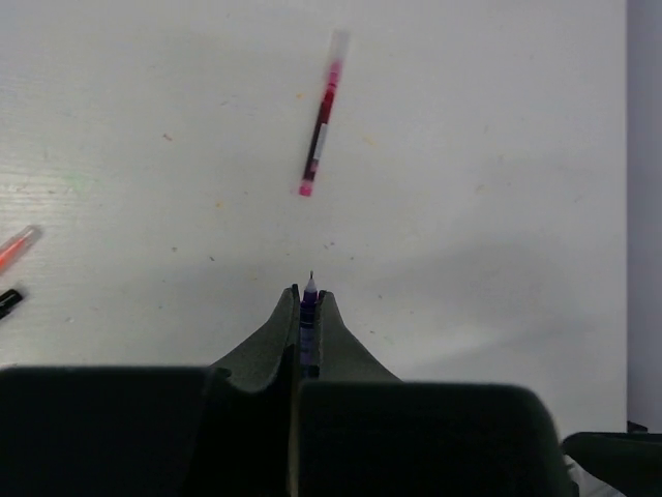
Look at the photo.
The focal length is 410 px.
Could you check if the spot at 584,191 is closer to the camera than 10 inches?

no

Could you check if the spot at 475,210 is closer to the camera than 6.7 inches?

no

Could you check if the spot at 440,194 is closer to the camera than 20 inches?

yes

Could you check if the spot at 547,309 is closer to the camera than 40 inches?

yes

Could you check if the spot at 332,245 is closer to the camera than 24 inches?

yes

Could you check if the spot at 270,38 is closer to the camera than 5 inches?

no

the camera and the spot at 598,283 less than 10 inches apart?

no

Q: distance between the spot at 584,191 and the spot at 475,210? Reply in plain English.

Looks like 8.1 inches.

